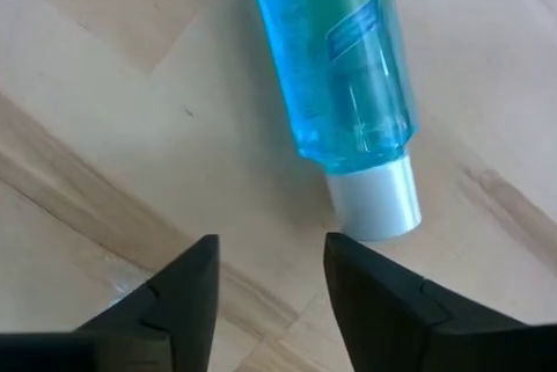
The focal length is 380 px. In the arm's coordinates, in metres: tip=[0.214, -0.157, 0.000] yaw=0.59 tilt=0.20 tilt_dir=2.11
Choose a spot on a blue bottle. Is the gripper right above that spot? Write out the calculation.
Blue bottle: at (345, 82)
Spot straight below the gripper: (275, 242)
Error right in the image ≈ 0.015 m
Error up in the image ≈ 0.047 m
Image right, in the arm's axes = (cos(yaw), sin(yaw)) = (cos(0.59), sin(0.59)) = (0.831, 0.556)
Image up, in the arm's axes = (-sin(yaw), cos(yaw)) = (-0.556, 0.831)
Move = error right · image right + error up · image up = 0.015 · (0.831, 0.556) + 0.047 · (-0.556, 0.831) = (-0.014, 0.047) m
New position = tip + move = (0.214, -0.157) + (-0.014, 0.047) = (0.200, -0.110) m
Distance to move = √((-0.014)² + 0.047²) = 0.049 m
Lined up (within 0.02 m)? 0.049 ≥ 0.02, so no
